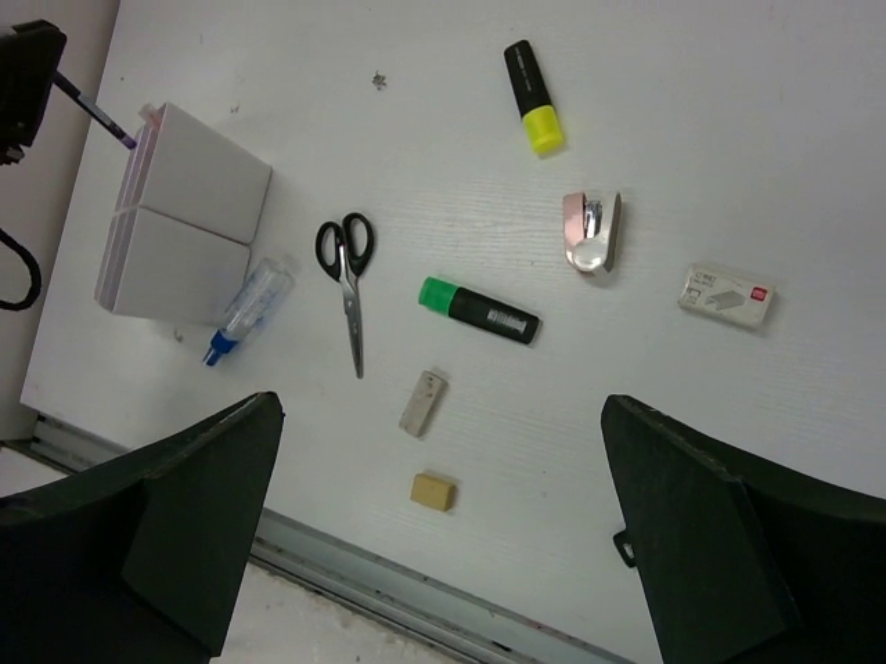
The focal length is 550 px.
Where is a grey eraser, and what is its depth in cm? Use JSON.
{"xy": [424, 403], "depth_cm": 45.6}
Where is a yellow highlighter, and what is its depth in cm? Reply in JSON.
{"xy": [533, 96], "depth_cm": 44.8}
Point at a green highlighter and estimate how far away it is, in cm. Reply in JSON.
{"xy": [478, 311], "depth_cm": 44.3}
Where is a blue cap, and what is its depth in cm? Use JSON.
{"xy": [222, 342], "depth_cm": 55.2}
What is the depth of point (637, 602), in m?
0.374
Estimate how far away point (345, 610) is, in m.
0.471
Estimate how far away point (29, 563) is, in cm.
6.1
